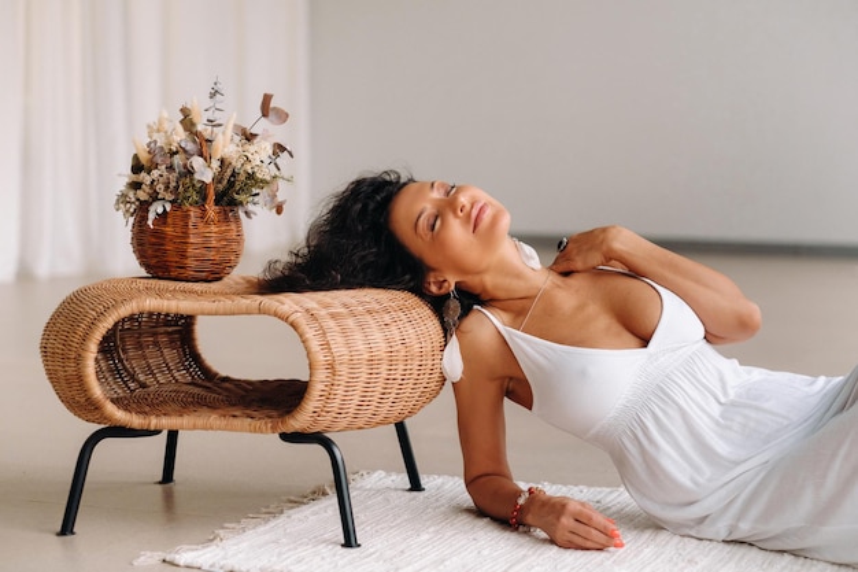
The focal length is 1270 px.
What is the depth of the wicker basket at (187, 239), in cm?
271.8
